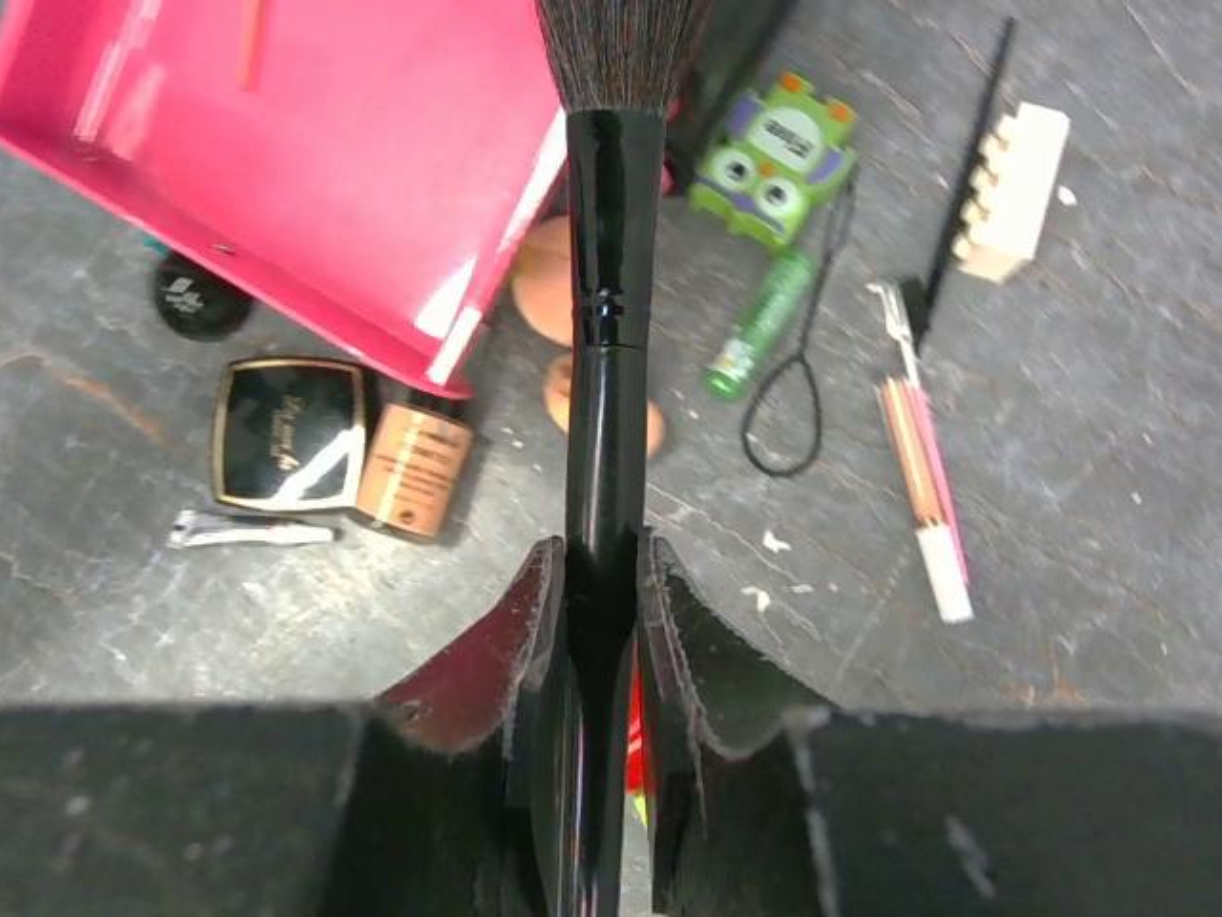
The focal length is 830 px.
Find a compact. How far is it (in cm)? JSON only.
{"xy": [293, 425], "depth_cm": 34.7}
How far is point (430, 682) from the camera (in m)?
0.084
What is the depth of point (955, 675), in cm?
34.2
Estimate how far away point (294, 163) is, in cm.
26.6
